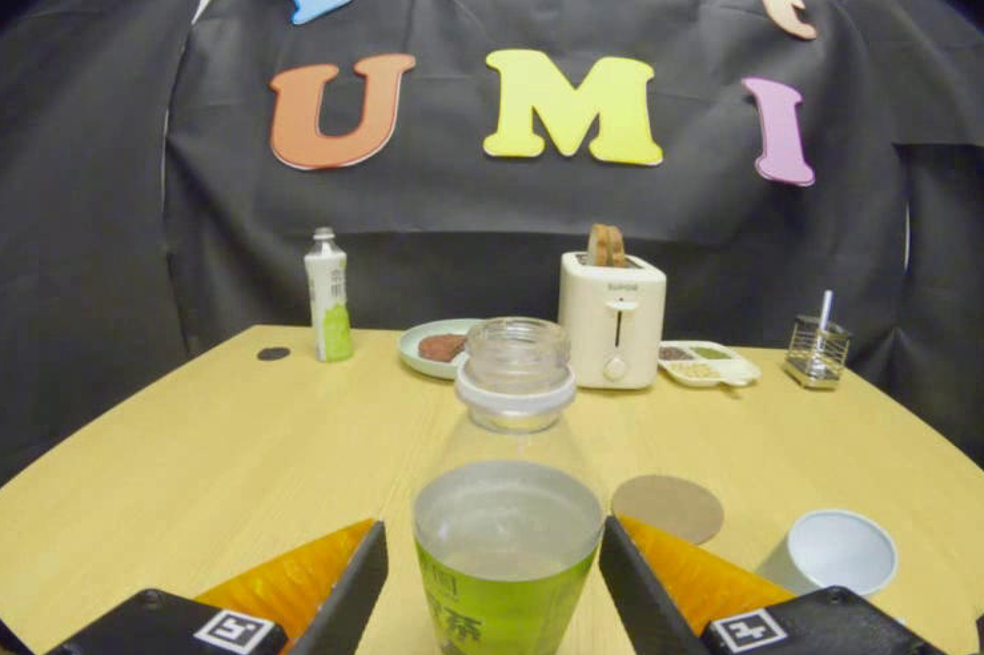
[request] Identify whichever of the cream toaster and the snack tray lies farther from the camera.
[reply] The snack tray
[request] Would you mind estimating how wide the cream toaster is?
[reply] 12 cm
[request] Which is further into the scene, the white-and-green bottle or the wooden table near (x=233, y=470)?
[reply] The white-and-green bottle
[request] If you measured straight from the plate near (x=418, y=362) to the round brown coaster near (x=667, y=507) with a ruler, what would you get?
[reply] 37 cm
